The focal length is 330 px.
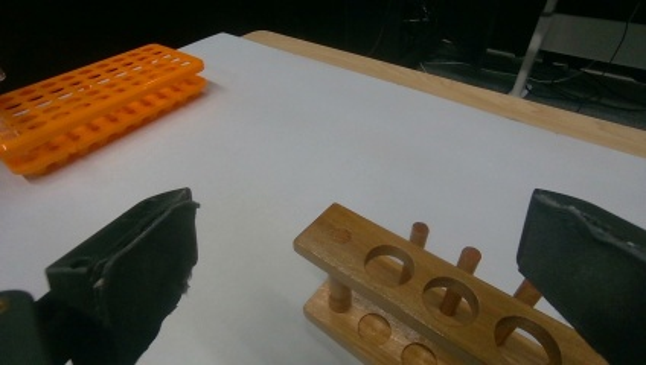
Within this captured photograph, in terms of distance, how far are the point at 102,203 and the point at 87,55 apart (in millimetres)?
946

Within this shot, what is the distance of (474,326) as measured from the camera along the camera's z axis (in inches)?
5.12

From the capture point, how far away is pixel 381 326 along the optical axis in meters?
0.202

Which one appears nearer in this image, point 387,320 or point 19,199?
point 387,320

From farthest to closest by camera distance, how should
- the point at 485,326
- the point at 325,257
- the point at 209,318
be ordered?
the point at 209,318 > the point at 325,257 > the point at 485,326

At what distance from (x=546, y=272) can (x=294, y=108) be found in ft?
1.248

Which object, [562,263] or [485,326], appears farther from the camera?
[485,326]

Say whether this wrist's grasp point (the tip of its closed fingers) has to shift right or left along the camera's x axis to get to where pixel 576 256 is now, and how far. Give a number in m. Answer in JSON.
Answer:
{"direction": "right", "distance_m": 0.045}

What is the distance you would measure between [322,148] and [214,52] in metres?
0.349

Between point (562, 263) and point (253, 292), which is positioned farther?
point (253, 292)

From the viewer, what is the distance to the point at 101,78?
41.2cm

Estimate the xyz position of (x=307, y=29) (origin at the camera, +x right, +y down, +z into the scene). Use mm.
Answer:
(-75, -751, 1624)

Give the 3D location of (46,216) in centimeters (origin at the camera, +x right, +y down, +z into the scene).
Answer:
(-25.6, 3.2, 30.5)

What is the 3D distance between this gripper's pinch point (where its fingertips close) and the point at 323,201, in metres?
0.192

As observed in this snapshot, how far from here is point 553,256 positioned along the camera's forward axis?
0.075 meters

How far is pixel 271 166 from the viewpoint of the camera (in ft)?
1.131

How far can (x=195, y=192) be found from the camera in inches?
12.60

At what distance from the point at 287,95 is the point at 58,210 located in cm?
28.9

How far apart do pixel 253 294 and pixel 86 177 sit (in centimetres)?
24.1

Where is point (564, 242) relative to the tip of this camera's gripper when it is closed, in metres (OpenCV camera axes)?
(0.045, 0.007, -0.040)

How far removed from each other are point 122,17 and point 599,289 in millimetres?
1335

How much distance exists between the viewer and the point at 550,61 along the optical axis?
1.827 m

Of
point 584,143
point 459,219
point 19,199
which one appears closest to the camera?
point 459,219

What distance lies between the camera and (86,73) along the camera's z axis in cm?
43.0

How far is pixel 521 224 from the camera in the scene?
0.274 m

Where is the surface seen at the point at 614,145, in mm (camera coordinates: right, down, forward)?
(332, -42, 373)

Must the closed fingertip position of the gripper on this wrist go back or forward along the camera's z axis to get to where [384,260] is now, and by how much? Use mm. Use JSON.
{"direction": "forward", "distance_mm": 74}
